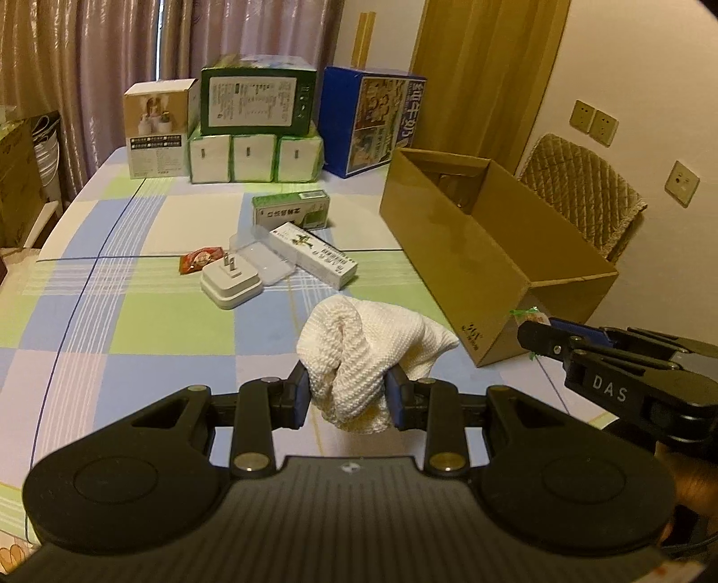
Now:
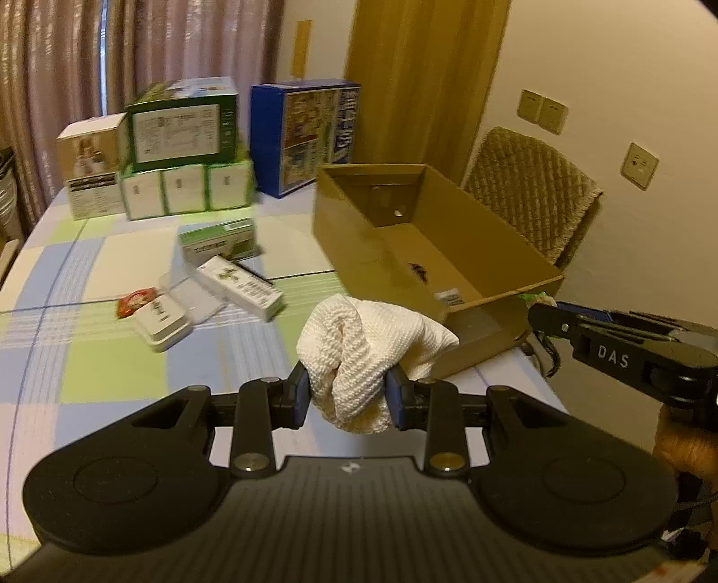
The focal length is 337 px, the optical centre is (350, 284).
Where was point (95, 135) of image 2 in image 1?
[165, 95]
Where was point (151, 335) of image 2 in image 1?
[220, 290]
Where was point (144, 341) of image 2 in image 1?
[211, 297]
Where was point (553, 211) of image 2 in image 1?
[599, 219]
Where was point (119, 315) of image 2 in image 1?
[182, 271]
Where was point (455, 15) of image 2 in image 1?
[516, 22]
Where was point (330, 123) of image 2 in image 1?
[397, 111]
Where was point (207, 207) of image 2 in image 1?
[274, 179]
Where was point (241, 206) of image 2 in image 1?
[307, 181]
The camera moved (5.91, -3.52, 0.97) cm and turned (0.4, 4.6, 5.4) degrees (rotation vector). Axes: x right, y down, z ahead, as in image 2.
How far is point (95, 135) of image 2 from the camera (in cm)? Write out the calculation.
Same point in image 1: (165, 95)
Lens distortion: too large to triangulate
Estimated depth ≈ 43.4 cm
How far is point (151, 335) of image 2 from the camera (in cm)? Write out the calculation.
Same point in image 1: (220, 290)
Lens distortion: too large to triangulate
Estimated depth ≈ 34.3 cm
